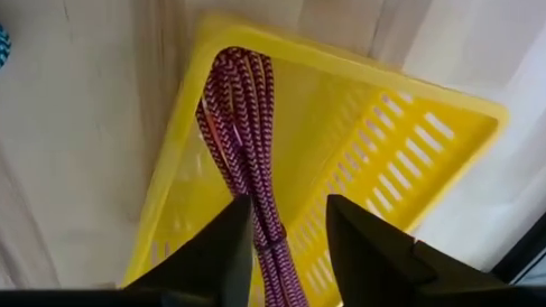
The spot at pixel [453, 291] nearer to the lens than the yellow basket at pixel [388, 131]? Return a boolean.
true

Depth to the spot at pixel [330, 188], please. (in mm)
about 198 mm

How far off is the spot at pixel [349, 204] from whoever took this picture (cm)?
about 10.2 cm

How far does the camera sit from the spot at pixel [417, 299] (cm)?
about 6.2 cm

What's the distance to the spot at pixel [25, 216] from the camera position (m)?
about 0.171 m

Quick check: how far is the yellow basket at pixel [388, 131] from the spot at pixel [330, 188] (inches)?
about 1.9 in

